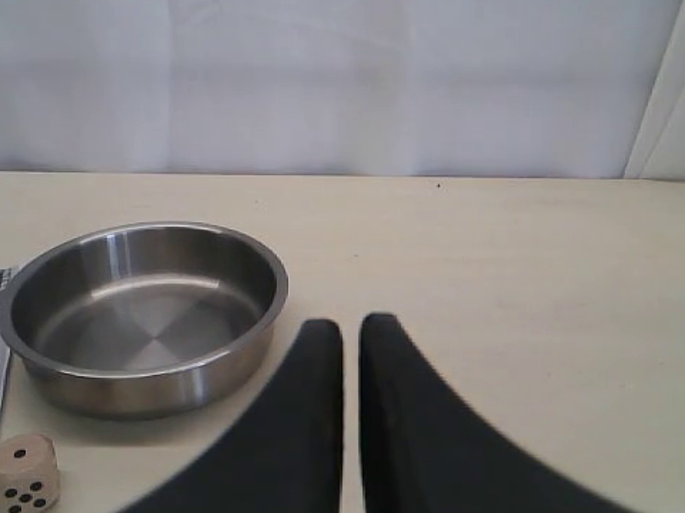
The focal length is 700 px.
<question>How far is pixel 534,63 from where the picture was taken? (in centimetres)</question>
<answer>67.5 centimeters</answer>
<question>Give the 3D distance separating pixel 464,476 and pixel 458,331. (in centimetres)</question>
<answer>44.3 centimeters</answer>
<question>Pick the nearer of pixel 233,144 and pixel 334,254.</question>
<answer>Pixel 334,254</answer>
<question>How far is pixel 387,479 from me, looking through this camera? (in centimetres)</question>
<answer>8.0 centimeters</answer>
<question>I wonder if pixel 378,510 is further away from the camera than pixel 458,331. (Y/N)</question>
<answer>N</answer>
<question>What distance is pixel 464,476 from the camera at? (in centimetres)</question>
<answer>7.0 centimeters</answer>
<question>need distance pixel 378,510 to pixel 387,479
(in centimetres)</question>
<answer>2.0 centimeters</answer>
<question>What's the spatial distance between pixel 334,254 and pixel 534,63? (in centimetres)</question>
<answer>27.8 centimeters</answer>
